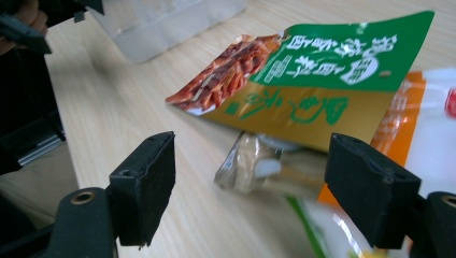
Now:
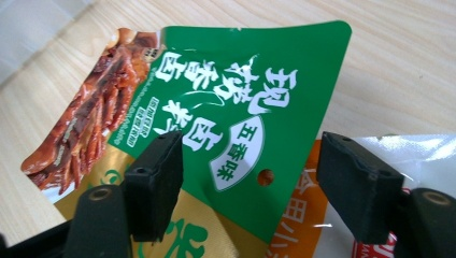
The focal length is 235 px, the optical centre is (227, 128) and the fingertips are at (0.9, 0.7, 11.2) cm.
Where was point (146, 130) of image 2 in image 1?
[280, 73]
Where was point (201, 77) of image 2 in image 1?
[325, 45]
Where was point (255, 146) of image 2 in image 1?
[372, 66]
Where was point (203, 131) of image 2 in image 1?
[329, 68]
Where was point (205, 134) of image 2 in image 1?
[331, 69]
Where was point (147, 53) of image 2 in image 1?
[278, 38]
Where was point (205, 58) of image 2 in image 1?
[326, 37]
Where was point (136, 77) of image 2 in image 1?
[268, 50]
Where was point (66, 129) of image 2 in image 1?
[202, 82]
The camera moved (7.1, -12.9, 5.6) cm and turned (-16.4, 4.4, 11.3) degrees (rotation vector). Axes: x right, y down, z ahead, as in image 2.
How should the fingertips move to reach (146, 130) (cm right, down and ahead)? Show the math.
Match in image 1: (280, 73)
Lens distortion: small
Corrected for the turn = (280, 73) rotated by (16.4, -4.4, -11.3) degrees = (247, -13)
Disparity in y = -13 - 130 = -143 px
Pixels from centre = -13 - 128 = -141 px
Depth = (focal length * move down - pixels from centre * move ahead) / disparity = (235 * (-12.9) - (-141) * 5.6) / (-143) = (-3031.5 - (-789.6)) / (-143) = -2241.9 / (-143) = 15.7 cm
Right of the camera = (x - centre x) * depth / focal length = (146 - 227) * 15.7 / 235 = -5.4 cm
Down from the camera = (y - centre y) * depth / focal length = (130 - 128) * 15.7 / 235 = 0.1 cm
Offset = (right, down, depth) - fingertips = (-5.4, 0.1, 15.7) - (0.9, 0.7, 11.2) = (-6.3, -0.6, 4.5) cm
Would the fingertips close on that exact spot? no
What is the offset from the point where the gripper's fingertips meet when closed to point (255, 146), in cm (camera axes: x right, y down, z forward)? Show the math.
Match in image 1: (372, 66)
Lens distortion: small
Corrected for the turn = (372, 66) rotated by (16.4, -4.4, -11.3) degrees = (344, -39)
Disparity in y = -39 - 146 = -185 px
Pixels from centre = -39 - 128 = -167 px
Depth = (focal length * move down - pixels from centre * move ahead) / disparity = (235 * (-12.9) - (-167) * 5.6) / (-185) = (-3031.5 - (-935.2)) / (-185) = -2096.3 / (-185) = 11.3 cm
Right of the camera = (x - centre x) * depth / focal length = (255 - 227) * 11.3 / 235 = 1.3 cm
Down from the camera = (y - centre y) * depth / focal length = (146 - 128) * 11.3 / 235 = 0.9 cm
Offset = (right, down, depth) - fingertips = (1.3, 0.9, 11.3) - (0.9, 0.7, 11.2) = (0.4, 0.2, 0.1) cm
Would the fingertips close on that exact spot? yes
